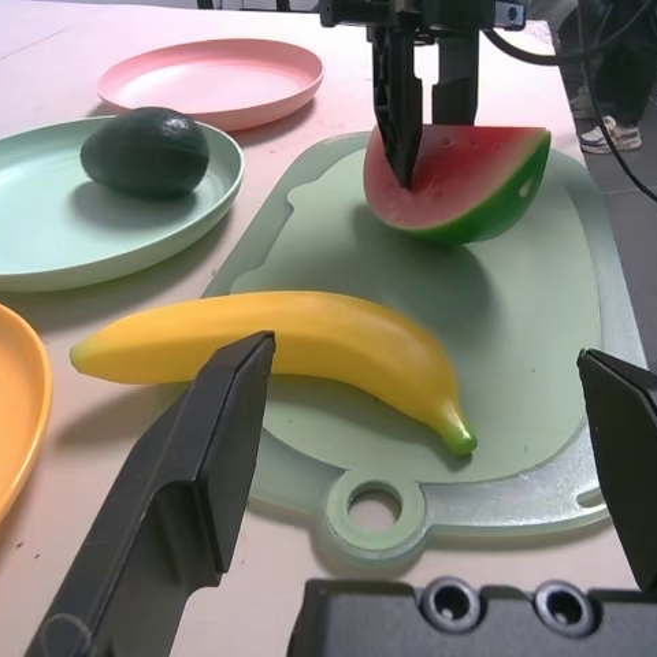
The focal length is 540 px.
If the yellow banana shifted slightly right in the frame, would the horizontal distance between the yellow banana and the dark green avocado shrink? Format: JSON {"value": "no"}
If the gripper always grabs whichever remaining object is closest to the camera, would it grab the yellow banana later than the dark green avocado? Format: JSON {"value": "no"}
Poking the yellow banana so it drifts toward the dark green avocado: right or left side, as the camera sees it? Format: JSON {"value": "right"}
